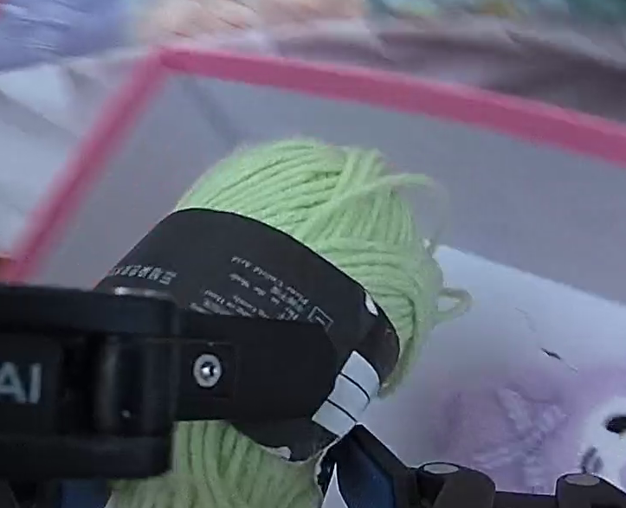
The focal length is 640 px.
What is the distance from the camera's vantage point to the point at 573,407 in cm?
21.1

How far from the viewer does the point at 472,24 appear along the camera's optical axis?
0.210 meters

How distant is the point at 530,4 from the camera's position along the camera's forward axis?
18.8cm

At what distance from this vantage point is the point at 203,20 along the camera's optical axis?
0.250m

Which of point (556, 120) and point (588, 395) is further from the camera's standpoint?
point (588, 395)

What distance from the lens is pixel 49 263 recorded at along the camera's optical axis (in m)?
0.233

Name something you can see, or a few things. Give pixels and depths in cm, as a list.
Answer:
- purple plush toy (613, 415): 19.9 cm
- yarn ball (318, 208): 12.3 cm
- box (533, 122): 17.8 cm

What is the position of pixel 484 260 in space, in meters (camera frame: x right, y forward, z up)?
(0.073, 0.270, -0.002)

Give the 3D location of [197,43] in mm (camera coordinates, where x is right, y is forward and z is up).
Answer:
(-47, 255, 87)

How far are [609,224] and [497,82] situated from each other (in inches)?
2.69

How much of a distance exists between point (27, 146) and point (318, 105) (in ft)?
0.537

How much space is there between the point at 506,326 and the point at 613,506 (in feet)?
0.595

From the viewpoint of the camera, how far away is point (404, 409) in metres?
0.255

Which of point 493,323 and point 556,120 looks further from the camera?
point 493,323

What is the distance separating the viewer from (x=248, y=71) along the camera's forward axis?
22.7 centimetres

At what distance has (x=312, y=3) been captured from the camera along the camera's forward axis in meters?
0.235

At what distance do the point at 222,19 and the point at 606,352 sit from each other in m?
0.201

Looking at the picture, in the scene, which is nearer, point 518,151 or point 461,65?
point 518,151
